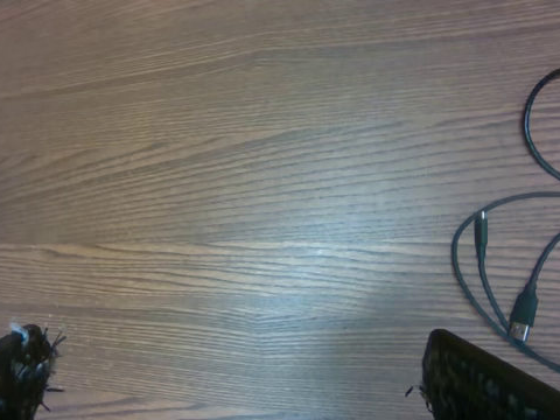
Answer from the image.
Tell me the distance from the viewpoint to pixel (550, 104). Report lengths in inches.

Roughly 14.7 inches

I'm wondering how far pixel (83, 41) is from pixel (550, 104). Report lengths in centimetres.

Roughly 54.3 centimetres

